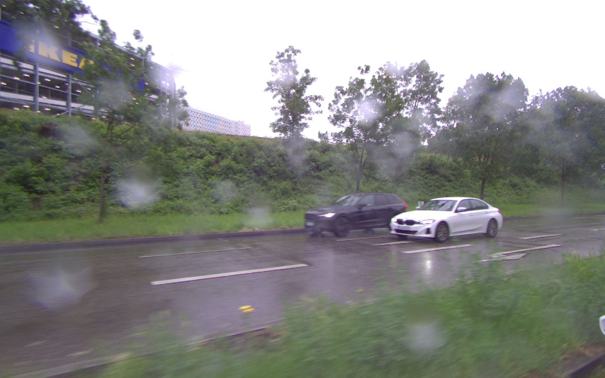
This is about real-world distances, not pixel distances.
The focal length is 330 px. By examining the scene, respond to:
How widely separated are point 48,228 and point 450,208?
526 inches

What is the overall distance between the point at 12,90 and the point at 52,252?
62.5 m

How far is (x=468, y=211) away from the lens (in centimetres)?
1150

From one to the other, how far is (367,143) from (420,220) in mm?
8243

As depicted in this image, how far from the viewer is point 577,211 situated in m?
29.2

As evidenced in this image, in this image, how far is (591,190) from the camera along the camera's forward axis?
49.1 meters

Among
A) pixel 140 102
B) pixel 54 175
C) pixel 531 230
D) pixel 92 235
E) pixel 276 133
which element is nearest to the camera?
pixel 92 235

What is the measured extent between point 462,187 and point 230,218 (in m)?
29.0

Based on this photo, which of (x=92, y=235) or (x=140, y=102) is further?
(x=140, y=102)

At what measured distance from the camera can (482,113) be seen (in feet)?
82.0

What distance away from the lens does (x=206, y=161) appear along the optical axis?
23.7m

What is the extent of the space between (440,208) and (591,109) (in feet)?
107

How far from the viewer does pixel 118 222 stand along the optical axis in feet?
45.1

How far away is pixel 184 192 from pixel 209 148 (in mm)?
6714

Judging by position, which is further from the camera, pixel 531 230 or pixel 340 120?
pixel 340 120

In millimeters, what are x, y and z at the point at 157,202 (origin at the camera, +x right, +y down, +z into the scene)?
(-8106, 725, 18167)

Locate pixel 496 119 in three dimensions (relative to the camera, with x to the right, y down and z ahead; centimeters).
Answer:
(1451, -499, 2466)

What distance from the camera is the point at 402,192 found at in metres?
27.3

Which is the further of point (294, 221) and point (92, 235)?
point (294, 221)

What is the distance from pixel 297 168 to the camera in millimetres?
26894

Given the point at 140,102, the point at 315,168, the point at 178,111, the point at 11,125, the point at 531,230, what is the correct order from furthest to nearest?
the point at 315,168, the point at 11,125, the point at 140,102, the point at 178,111, the point at 531,230

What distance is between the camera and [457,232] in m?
11.4

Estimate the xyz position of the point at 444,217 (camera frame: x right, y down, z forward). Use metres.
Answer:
(4.69, 0.91, 10.86)
